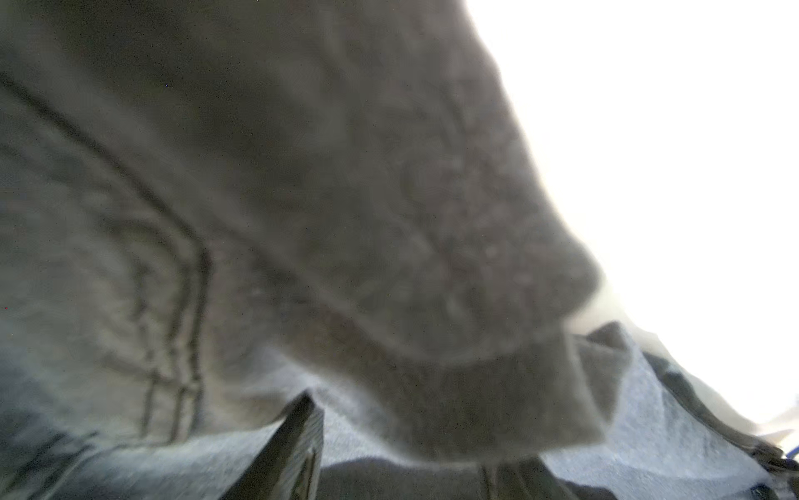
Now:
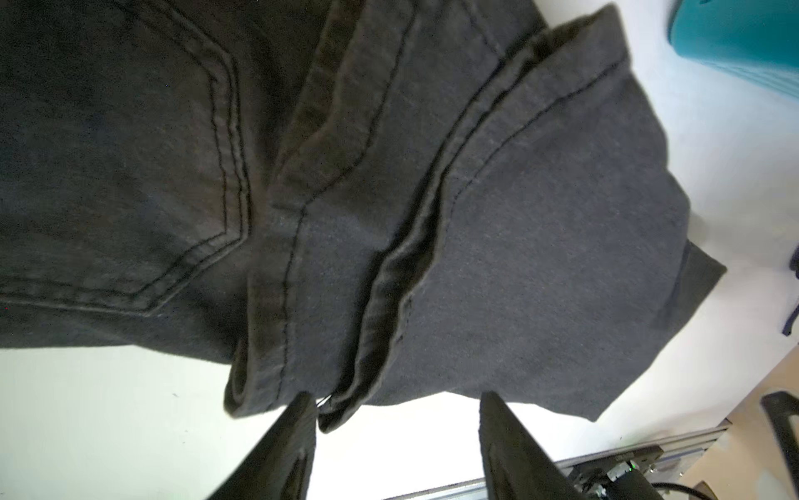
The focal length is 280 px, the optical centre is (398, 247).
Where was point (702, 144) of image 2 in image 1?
out of view
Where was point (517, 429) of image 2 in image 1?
on the gripper
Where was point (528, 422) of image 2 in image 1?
out of view
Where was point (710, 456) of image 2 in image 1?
out of view
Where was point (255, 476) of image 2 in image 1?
on the gripper
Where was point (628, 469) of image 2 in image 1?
out of view
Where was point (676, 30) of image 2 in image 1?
out of view
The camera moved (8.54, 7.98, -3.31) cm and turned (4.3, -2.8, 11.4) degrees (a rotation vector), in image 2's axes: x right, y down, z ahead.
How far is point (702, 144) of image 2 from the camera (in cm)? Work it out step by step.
Same point in image 1: out of view, so can't triangulate
Depth by eye ~ 19.9 cm
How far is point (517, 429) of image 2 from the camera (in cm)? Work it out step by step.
Same point in image 1: it moves with the camera, so can't triangulate
Depth by eye ~ 7.5 cm
